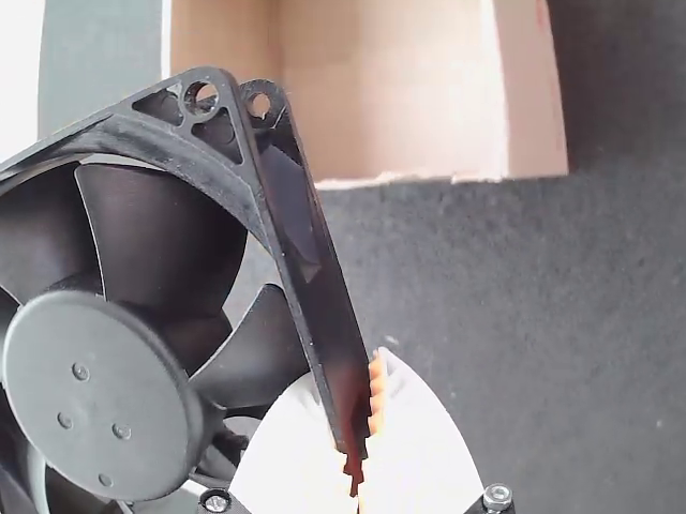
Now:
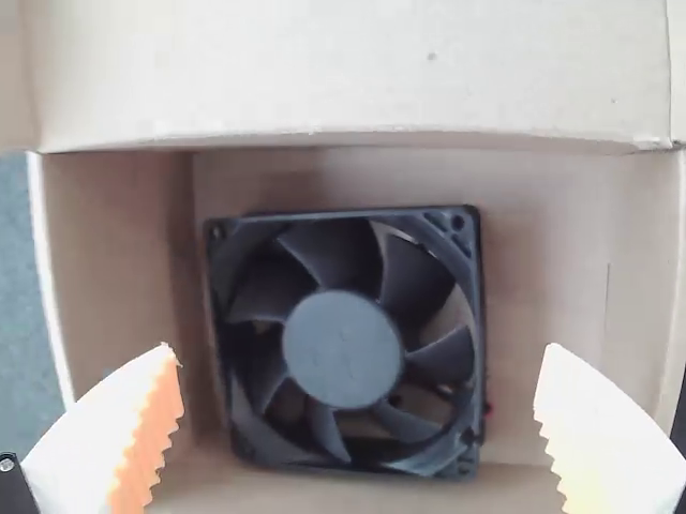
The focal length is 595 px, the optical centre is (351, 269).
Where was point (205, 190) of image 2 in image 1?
[268, 17]
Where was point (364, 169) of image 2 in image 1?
out of view
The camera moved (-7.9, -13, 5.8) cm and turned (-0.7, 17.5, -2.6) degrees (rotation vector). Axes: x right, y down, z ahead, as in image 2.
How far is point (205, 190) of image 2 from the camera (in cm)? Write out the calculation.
In image 1: (268, 17)
Lens distortion: too large to triangulate
Depth by eye ≈ 24.0 cm
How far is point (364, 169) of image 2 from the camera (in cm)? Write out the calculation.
In image 1: out of view, so can't triangulate
Depth by eye ≈ 22.0 cm
